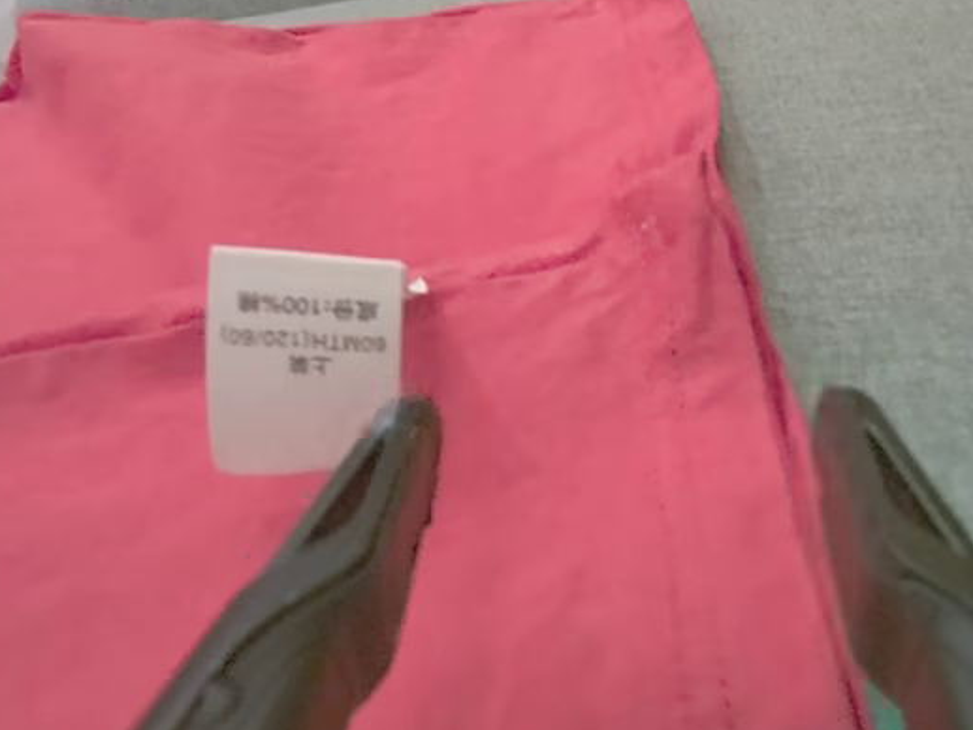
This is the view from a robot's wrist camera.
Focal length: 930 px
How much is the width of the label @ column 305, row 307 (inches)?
1.0 in wide.

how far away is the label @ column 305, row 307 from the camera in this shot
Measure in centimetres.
Looks like 12.5 cm.

